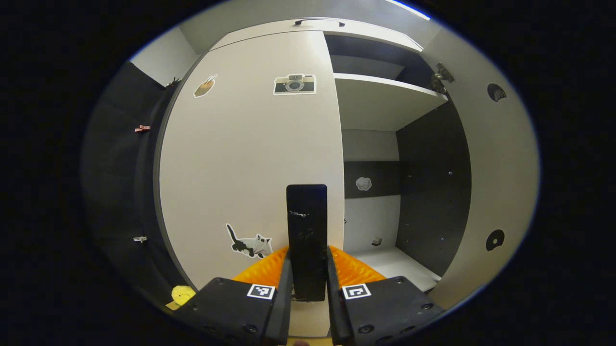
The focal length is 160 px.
1. So how far away from us is the white shelf at <385, 98> in this picture, in centimeters?
Approx. 24.2 centimetres.
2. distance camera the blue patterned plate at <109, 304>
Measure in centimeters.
No blue patterned plate in this image.
3. Guess how far the surface at <434, 192> is from the lens. Measure in centimeters.
Approx. 25.9 centimetres.
